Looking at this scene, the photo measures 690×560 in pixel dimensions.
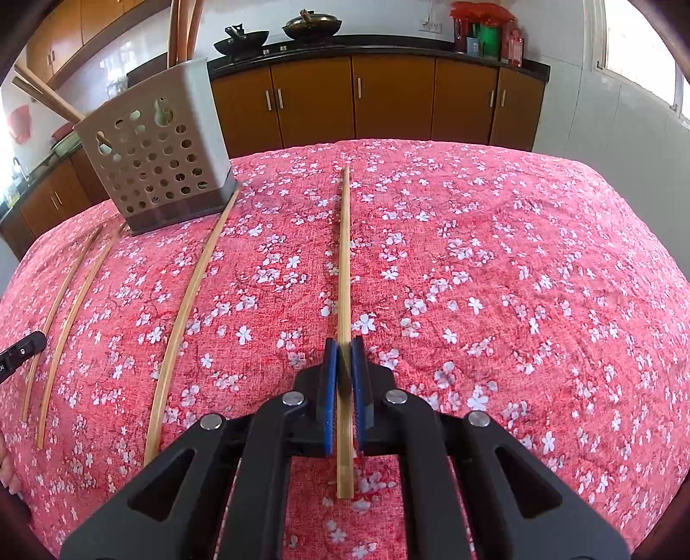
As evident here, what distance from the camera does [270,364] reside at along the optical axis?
12.7cm

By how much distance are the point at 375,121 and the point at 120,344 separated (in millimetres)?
1399

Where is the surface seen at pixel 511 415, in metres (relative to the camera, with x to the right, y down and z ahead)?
(0.080, 0.065, 0.097)

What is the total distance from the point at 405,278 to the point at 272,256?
0.294 feet

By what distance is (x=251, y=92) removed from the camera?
99.4cm

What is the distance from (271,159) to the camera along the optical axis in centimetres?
28.8

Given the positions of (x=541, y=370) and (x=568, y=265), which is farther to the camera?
(x=568, y=265)

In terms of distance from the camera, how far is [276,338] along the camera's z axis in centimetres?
13.7

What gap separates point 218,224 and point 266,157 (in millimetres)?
140

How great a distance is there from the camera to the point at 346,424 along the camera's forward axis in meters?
0.104

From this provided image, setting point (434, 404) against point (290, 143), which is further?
point (290, 143)

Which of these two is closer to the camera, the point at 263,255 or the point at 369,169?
the point at 263,255

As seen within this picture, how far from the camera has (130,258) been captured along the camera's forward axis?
0.190 meters

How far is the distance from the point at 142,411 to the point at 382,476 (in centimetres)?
13.2

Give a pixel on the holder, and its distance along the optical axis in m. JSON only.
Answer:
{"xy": [159, 155], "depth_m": 0.167}

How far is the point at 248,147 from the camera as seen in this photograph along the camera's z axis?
48.16 inches

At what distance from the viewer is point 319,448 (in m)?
0.065

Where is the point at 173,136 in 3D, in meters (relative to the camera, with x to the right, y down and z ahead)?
(-0.138, -0.116, 0.159)
